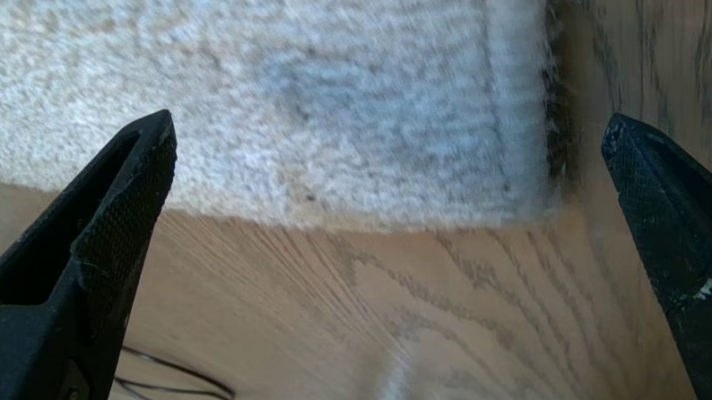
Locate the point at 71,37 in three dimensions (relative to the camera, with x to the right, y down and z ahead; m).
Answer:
(-0.087, -0.049, 0.172)

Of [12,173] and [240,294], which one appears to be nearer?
[12,173]

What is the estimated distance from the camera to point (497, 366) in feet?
1.237

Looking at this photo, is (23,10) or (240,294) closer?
(23,10)

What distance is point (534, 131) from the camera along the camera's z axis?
15.9cm

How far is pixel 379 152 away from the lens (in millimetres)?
186

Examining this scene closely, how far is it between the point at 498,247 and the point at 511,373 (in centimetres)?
17.8

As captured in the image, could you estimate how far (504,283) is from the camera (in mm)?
264

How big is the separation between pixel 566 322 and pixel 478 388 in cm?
17.0

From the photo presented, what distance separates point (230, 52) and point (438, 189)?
0.268 feet

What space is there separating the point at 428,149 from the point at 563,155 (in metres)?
0.039

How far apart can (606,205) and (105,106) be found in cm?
17.3

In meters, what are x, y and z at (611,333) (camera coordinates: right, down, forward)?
(0.120, 0.062, 0.280)

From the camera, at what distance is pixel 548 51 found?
0.135 meters

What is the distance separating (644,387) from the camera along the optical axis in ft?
1.091

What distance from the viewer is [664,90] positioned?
0.137 metres

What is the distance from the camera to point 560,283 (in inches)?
9.76

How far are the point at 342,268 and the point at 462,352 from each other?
116 mm

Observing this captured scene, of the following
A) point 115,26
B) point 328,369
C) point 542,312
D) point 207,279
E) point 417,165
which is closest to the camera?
point 115,26

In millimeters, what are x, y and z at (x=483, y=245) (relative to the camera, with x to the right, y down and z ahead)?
(51, 18, 236)

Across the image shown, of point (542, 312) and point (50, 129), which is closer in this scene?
point (50, 129)

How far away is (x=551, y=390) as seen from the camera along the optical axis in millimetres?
388

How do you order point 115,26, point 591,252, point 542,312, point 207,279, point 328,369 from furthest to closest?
point 328,369 > point 207,279 > point 542,312 > point 591,252 > point 115,26
